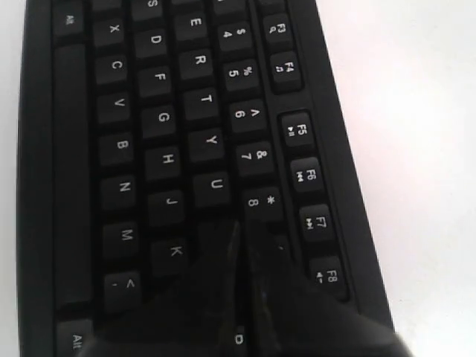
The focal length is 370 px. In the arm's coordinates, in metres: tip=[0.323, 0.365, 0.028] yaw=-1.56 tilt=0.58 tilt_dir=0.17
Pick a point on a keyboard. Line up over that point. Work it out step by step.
Keyboard: pixel (175, 117)
Spot straight below the gripper: (245, 263)
Offset right in the picture ≈ -0.030 m
Offset up in the picture ≈ 0.059 m
Picture right, in the arm's axes = (cos(yaw), sin(yaw)) = (cos(-1.56), sin(-1.56)) = (0.011, -1.000)
Picture up, in the arm's axes = (-sin(yaw), cos(yaw)) = (1.000, 0.011)
Move = offset right × picture right + offset up × picture up = -0.030 × (0.011, -1.000) + 0.059 × (1.000, 0.011) = (0.059, 0.031) m
Goal = tip + move = (0.323, 0.365) + (0.059, 0.031) = (0.382, 0.396) m
Distance to move = √(0.059² + 0.031²) = 0.067 m
Lined up before moving (within 0.02 m)? 0.067 ≥ 0.02, so no
